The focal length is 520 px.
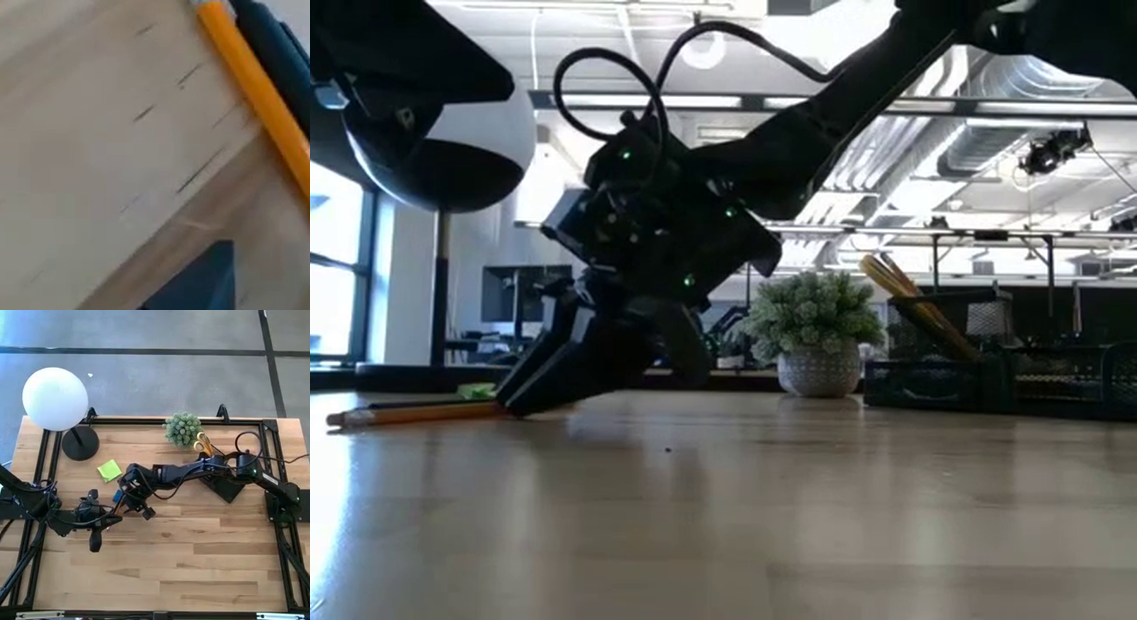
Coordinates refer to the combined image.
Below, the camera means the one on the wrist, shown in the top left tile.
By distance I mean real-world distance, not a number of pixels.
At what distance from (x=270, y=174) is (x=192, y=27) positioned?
0.160 feet

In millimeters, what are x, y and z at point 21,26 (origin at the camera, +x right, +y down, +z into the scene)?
(-33, -33, 142)

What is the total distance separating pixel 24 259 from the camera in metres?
0.110

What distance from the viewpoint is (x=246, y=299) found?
0.107 meters

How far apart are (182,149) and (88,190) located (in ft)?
0.079

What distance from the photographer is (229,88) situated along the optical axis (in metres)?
0.135

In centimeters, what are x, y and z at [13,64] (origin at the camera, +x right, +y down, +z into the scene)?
(-3.4, -2.2, 13.5)

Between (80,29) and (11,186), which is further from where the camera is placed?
(80,29)

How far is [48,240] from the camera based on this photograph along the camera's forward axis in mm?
112

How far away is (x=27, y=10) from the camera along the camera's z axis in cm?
14.5

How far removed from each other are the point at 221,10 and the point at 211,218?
6.0 cm

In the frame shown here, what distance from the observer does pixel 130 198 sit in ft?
0.387

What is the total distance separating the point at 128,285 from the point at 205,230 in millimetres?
20

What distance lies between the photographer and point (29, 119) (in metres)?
0.128

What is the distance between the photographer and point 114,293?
107mm

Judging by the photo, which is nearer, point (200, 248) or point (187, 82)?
point (200, 248)

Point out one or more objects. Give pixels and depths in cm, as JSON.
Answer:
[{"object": "orange pencil", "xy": [259, 95], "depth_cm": 12.9}]

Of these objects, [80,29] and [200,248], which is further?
[80,29]
